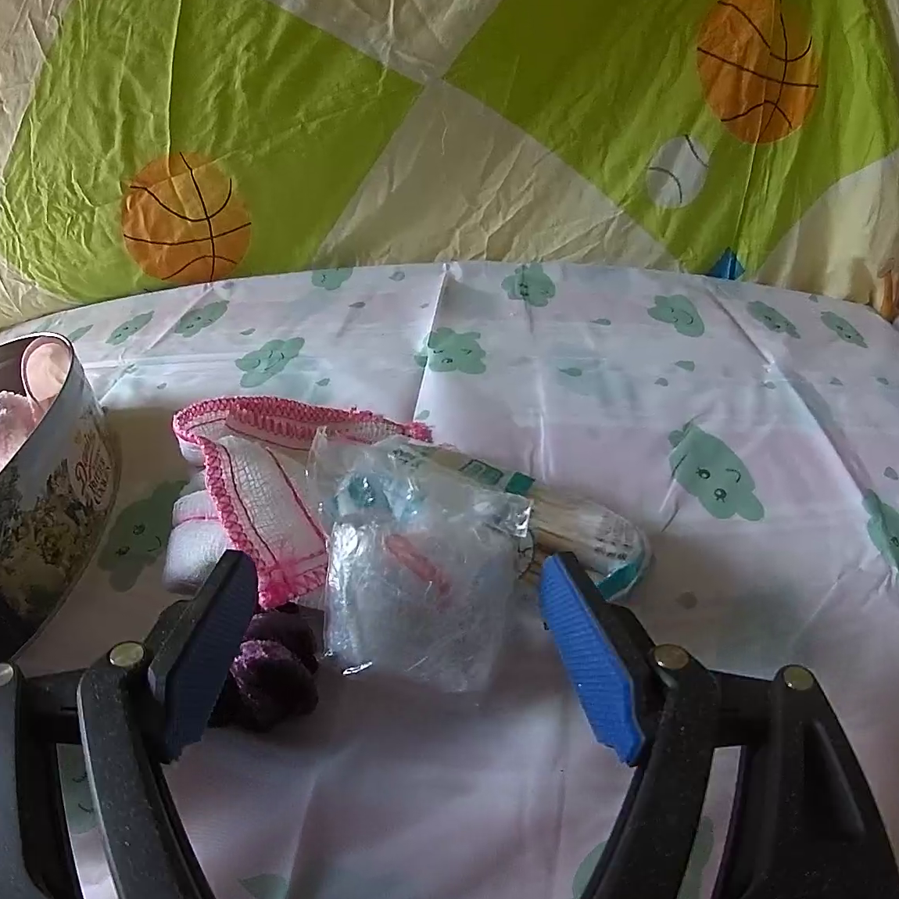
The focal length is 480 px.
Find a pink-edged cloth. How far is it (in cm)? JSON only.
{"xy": [254, 445], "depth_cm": 17.0}
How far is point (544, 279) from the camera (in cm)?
37.3
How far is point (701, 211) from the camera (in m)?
0.334
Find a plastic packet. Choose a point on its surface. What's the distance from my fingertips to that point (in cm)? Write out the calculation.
Where the fingertips would meet: at (400, 563), depth ≈ 12.9 cm
Plastic packet: at (423, 543), depth ≈ 11.9 cm
Forward = object depth - fingertip depth = 11.9 - 12.9 = -1.0 cm
Right of the fingertips ≈ 0.6 cm
Down from the fingertips ≈ -0.8 cm
Straight-line distance = √(forward² + right² + down²) = √((-1.0)² + 0.6² + (-0.8)²) = 1.4 cm
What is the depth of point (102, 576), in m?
0.185
